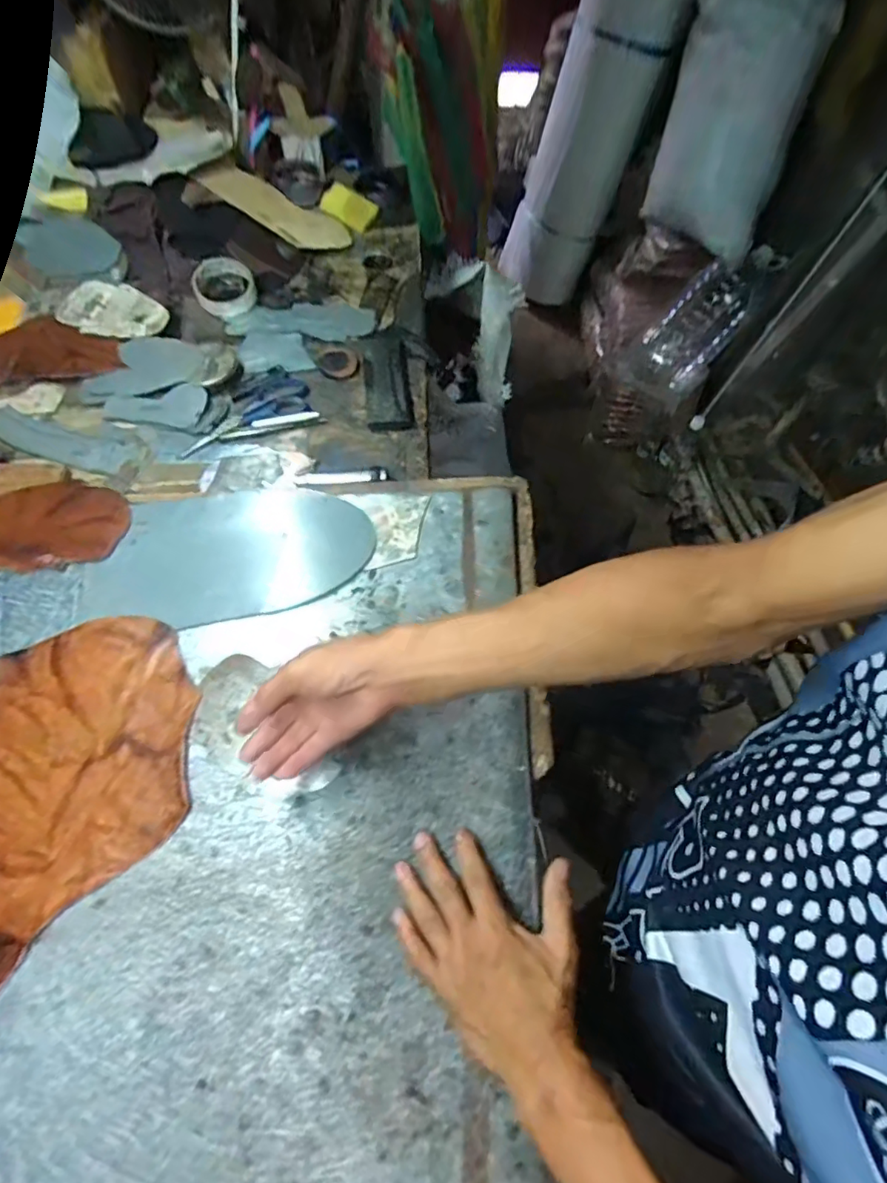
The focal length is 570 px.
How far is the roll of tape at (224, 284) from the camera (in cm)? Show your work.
Edge pixels: (191, 289), (256, 289)
Physical size ~ 9.4 cm
Size in the image = 256 - 191 = 65 px
Distance from the camera = focal length * physical size / size in the image = 570 * 9.4 / 65 = 82.4 cm
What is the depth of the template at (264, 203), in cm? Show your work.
Edge pixels: (202, 172), (345, 248)
Physical size ~ 25.4 cm
Size in the image = sqrt((345 - 202)**2 + (248 - 172)**2) = 162 px
Distance from the camera = focal length * physical size / size in the image = 570 * 25.4 / 162 = 89.4 cm
